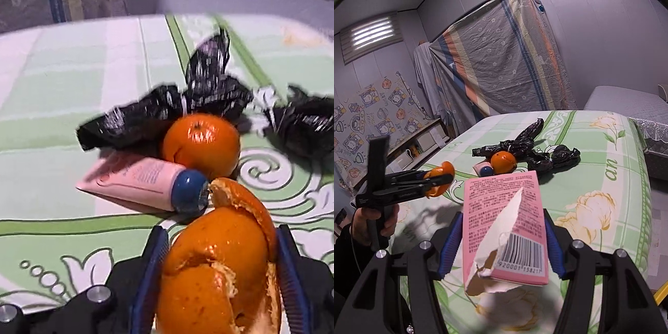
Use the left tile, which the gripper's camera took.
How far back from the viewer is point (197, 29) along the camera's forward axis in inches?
19.20

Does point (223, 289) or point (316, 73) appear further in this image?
point (316, 73)

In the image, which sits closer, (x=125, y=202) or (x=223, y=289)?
(x=223, y=289)

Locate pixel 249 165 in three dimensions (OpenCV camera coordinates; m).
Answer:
(0.070, -0.001, 0.266)

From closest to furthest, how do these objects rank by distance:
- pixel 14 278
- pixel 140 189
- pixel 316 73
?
pixel 14 278
pixel 140 189
pixel 316 73

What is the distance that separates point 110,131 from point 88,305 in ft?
0.572

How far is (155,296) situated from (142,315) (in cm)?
1.6

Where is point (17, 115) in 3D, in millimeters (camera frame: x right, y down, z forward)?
(-167, -54, 322)

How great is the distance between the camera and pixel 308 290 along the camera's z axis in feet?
0.257

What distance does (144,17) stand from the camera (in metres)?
0.529

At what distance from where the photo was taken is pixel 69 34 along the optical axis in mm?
487

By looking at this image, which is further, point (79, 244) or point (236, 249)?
point (79, 244)

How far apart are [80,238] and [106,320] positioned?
147mm

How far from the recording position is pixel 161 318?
0.305 ft

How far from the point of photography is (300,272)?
3.40 inches

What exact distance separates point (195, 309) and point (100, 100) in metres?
0.292

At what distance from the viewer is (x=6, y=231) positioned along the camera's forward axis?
21.6cm

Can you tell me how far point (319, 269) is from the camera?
8.7cm

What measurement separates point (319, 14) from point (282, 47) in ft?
3.017

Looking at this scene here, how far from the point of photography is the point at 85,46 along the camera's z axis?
0.447m

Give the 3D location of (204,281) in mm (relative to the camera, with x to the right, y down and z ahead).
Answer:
(10, 32, 86)

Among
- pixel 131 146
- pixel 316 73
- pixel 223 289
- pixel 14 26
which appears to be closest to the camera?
pixel 223 289

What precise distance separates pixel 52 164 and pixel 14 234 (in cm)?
7.7
